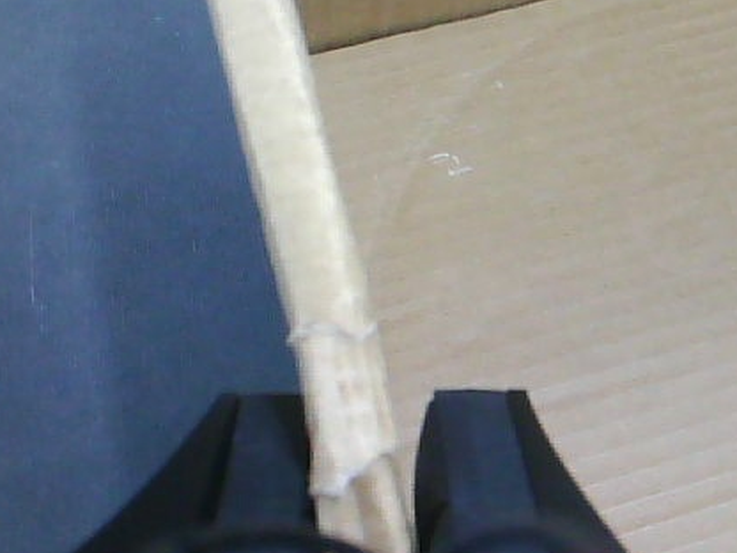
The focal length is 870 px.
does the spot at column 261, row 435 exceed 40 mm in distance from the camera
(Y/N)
Y

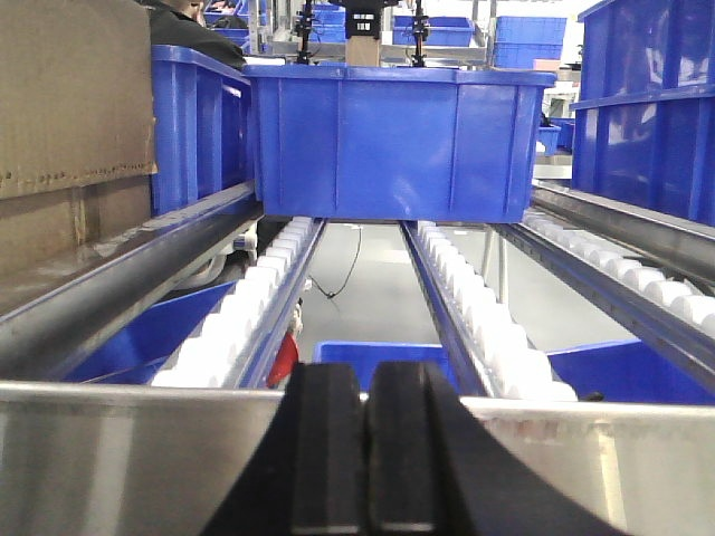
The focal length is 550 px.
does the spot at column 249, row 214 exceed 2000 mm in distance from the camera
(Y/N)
N

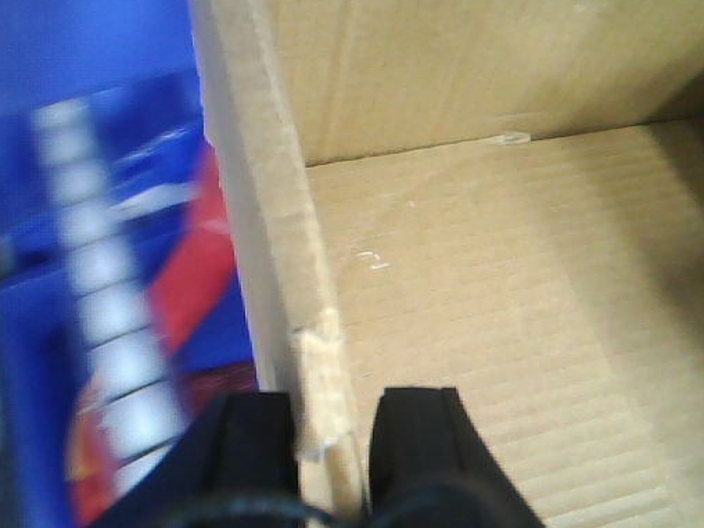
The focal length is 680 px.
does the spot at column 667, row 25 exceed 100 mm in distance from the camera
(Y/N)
Y

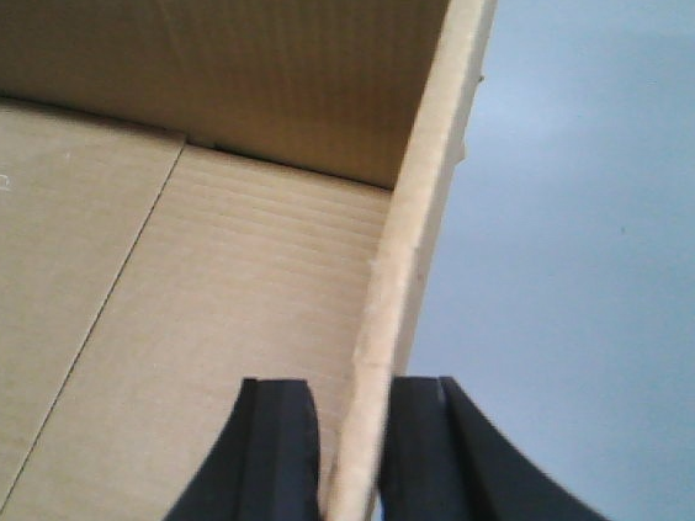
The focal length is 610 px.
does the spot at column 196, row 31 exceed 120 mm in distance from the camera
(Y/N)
Y

